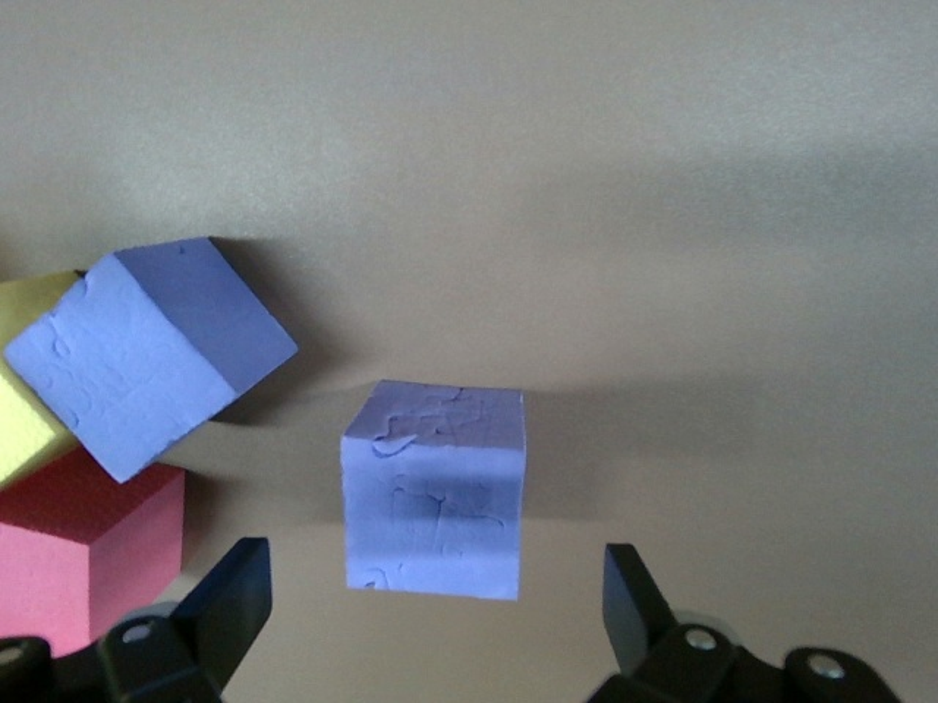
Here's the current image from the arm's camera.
claw tip to the purple block distance:
33 mm
